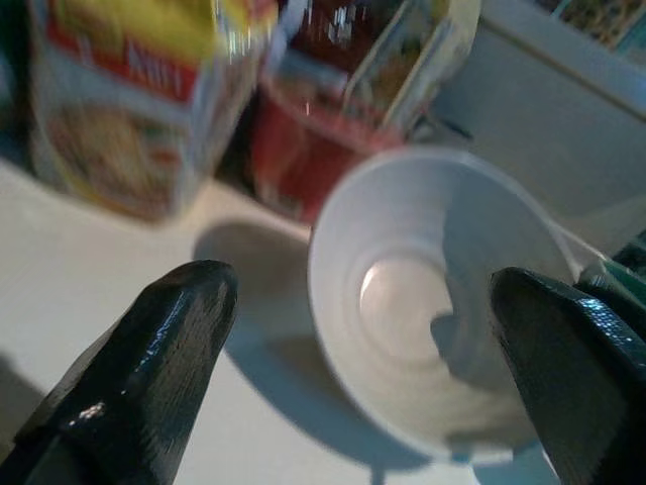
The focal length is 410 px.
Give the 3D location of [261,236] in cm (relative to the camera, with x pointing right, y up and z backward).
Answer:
(-4.7, 0.4, -29.7)

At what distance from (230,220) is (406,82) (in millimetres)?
265

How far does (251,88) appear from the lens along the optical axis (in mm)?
270

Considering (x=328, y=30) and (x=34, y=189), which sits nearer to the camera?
(x=34, y=189)

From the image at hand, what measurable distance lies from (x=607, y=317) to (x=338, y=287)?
16.7 centimetres

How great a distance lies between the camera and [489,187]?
256 millimetres

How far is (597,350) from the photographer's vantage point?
6.5cm

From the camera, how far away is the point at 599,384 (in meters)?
0.06

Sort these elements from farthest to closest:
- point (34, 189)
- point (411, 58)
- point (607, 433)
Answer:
point (411, 58) → point (34, 189) → point (607, 433)

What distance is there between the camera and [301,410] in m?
0.20

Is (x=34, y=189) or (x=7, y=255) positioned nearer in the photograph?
(x=7, y=255)

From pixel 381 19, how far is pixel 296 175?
0.23 metres

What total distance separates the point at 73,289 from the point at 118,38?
117 millimetres

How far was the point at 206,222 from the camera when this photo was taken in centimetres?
27.9

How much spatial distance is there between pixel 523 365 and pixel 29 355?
179 millimetres

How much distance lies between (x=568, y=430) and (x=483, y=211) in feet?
0.68

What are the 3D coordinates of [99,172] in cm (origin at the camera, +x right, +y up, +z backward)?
(-12.2, 3.8, -21.9)

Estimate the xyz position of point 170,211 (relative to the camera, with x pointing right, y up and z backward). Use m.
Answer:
(-0.092, 0.018, -0.240)

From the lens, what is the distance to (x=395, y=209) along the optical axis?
256 mm

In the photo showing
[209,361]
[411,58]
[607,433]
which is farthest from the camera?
[411,58]

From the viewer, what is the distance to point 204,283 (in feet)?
0.27

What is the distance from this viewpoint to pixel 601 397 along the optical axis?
6.3 centimetres

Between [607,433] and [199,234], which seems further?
[199,234]
